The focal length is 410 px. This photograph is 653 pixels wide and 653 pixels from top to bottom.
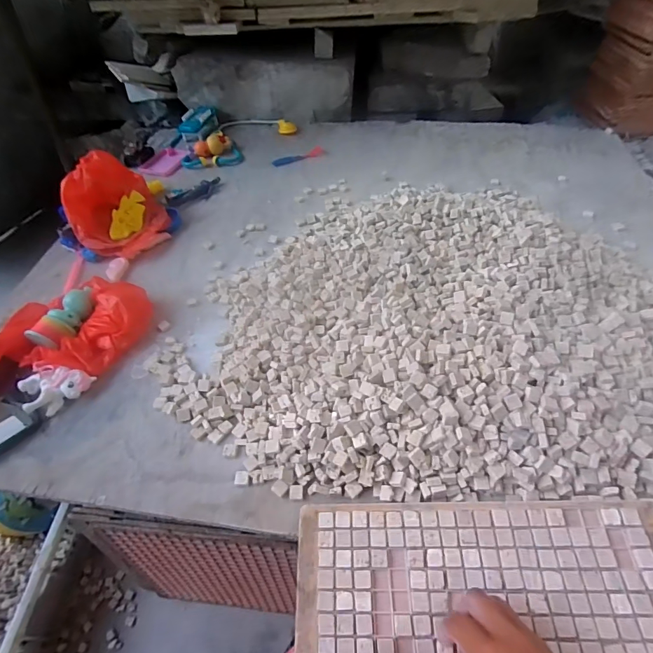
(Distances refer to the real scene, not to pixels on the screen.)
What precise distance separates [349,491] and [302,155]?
0.790m

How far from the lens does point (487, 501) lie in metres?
0.429

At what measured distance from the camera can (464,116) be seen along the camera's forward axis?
1.112 metres

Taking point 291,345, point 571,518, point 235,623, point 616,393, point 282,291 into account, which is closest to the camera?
point 571,518

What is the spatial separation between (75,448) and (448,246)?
60.0cm

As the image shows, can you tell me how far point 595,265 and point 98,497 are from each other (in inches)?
28.99

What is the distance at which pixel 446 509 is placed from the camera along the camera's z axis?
1.360ft

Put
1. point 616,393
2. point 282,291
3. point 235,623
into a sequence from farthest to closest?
point 235,623 > point 282,291 > point 616,393

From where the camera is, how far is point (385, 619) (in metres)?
0.372

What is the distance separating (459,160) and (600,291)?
0.472 metres

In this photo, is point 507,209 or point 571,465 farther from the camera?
point 507,209

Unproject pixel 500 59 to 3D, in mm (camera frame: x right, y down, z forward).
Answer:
(747, -1144, 1738)

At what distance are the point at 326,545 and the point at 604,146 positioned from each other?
1007 mm

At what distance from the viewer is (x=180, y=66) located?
102.1 cm

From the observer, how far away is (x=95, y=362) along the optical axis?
0.582m

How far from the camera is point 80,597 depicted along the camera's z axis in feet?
2.749

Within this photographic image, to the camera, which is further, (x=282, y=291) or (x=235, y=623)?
(x=235, y=623)

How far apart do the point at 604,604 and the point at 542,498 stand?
0.311 ft

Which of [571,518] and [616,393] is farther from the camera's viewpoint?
[616,393]

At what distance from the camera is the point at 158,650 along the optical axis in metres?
0.782

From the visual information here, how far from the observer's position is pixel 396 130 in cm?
99.7

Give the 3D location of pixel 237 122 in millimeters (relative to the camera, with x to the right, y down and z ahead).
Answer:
(-240, -551, 1096)

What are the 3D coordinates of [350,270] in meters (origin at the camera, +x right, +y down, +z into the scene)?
(0.038, -0.088, 0.631)
